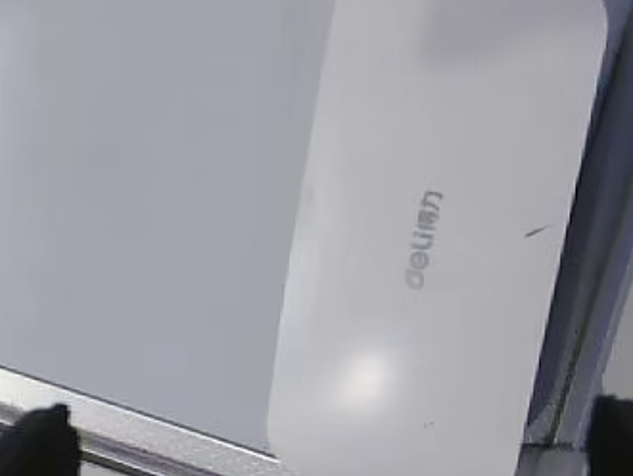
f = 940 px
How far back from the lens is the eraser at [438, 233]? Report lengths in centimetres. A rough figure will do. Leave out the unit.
22

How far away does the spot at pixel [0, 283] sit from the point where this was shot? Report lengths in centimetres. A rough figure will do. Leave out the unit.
29

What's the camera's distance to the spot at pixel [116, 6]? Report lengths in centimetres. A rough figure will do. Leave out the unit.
27

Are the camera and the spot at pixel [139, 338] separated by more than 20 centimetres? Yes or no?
yes

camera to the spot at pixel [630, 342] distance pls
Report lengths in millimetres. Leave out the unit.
251

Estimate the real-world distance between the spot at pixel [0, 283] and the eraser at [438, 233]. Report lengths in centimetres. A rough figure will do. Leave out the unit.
14

